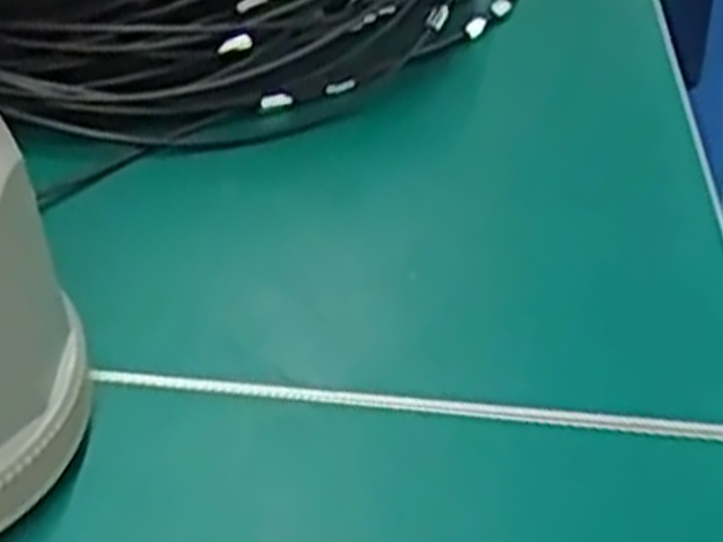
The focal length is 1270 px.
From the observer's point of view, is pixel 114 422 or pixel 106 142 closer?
pixel 114 422

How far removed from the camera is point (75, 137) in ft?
1.94

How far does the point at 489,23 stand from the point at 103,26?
25.1 centimetres

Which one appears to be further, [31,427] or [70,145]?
[70,145]

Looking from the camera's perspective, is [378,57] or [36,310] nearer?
[36,310]

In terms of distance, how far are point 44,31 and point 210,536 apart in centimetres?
28.5

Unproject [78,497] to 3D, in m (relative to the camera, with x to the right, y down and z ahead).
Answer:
(-0.093, 0.074, 0.414)

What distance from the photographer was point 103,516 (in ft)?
1.34

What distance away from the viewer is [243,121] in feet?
2.03

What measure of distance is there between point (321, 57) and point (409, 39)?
0.06m

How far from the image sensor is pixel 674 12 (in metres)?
2.14

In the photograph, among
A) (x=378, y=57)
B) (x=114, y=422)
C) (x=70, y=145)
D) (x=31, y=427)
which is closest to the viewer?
(x=31, y=427)

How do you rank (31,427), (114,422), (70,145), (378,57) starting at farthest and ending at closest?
(378,57) → (70,145) → (114,422) → (31,427)

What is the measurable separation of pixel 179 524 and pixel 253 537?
0.079 ft

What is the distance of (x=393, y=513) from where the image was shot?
41.8 centimetres

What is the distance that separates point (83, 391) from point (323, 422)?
0.09 meters

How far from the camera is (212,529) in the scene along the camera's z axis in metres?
0.41

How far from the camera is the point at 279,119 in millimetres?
634

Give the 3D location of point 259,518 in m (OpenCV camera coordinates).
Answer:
(-0.033, 0.080, 0.413)

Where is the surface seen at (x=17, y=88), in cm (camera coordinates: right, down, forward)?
(-16.0, -8.5, 58.5)

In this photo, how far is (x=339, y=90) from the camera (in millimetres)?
658

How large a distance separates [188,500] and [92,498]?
3.1 cm

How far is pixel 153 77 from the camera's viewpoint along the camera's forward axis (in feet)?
2.04
